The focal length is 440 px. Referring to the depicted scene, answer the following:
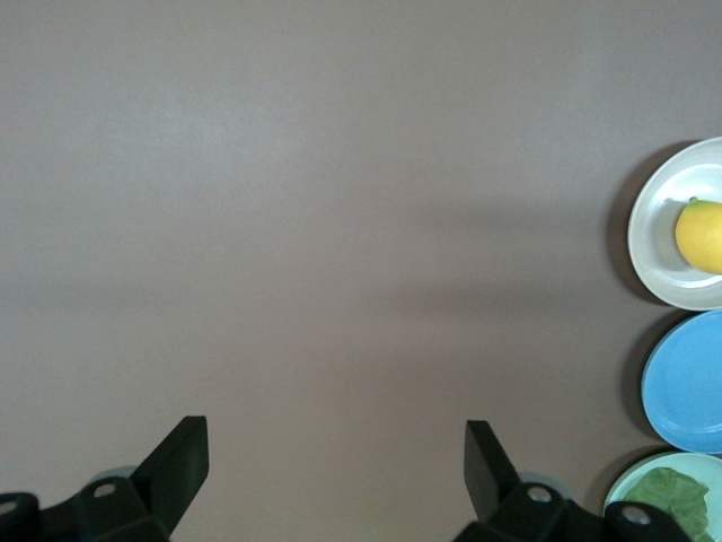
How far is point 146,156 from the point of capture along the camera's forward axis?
19.38 inches

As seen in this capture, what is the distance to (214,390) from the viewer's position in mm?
555

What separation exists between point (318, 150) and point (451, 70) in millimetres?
171

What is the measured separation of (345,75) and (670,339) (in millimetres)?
497

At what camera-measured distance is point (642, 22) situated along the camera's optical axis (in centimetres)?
47.0

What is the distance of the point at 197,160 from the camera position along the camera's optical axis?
0.494 m

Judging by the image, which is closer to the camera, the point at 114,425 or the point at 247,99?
the point at 247,99

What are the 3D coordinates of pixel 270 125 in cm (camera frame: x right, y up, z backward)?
(-10.5, 16.8, -48.7)

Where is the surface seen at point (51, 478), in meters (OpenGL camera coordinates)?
(-0.418, -0.270, -0.579)

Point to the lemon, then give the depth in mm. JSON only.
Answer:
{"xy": [701, 235], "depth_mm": 468}

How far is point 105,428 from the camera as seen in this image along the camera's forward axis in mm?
565

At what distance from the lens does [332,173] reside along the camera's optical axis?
0.499 meters

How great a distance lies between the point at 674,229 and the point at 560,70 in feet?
0.753

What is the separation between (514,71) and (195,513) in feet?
2.257

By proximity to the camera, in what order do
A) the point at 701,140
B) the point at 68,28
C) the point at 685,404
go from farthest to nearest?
the point at 685,404 → the point at 701,140 → the point at 68,28

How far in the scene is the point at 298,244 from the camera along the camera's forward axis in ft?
1.695

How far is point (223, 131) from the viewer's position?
488 millimetres

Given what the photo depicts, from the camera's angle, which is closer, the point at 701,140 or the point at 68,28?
the point at 68,28
